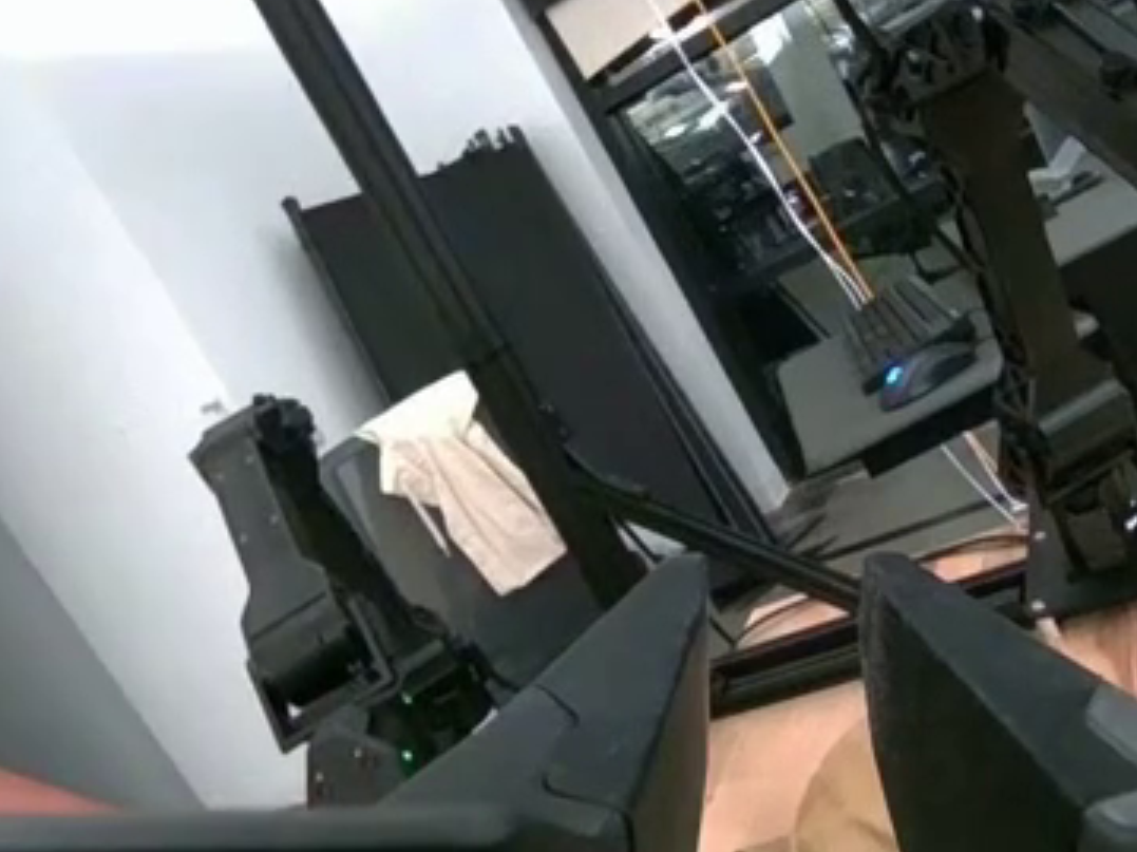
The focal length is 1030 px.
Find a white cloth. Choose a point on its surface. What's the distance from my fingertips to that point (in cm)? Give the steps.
Where the fingertips would meet: pixel (800, 594), depth: about 10.9 cm
White cloth: pixel (444, 467), depth: about 202.6 cm
Ahead = object depth - fingertip depth = 202.6 - 10.9 = 191.7 cm
Right of the fingertips: about -51.3 cm
Down from the fingertips: about 7.7 cm
Distance = sqrt(ahead^2 + right^2 + down^2) = sqrt(191.7^2 + (-51.3)^2 + 7.7^2) = 198.6 cm
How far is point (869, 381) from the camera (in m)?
1.323
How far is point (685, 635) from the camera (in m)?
0.084
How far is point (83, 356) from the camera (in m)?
3.150
